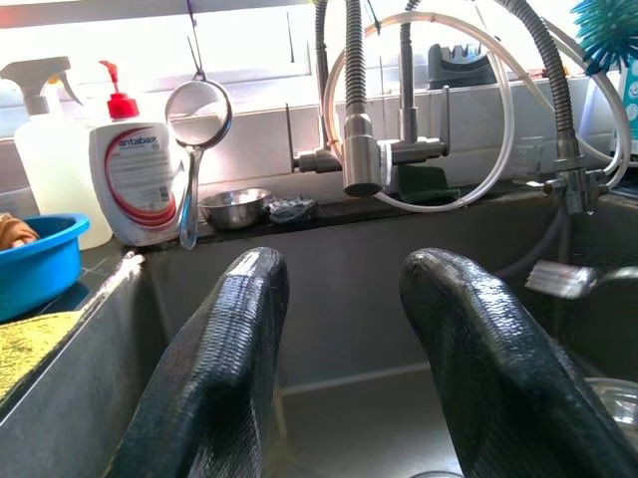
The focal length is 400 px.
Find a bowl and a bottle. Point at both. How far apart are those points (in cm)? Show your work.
Bowl: at (235, 209), depth ≈ 41.7 cm
Bottle: at (52, 143), depth ≈ 39.5 cm
Offset across the image ≈ 19.0 cm
Depth offset = 41.7 - 39.5 = 2.2 cm
Total distance = √(offset across the image² + depth offset²) = √(19.0² + 2.2²) = 19.1 cm
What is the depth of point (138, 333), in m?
0.37
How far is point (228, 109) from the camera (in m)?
0.42
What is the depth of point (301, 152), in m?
0.43
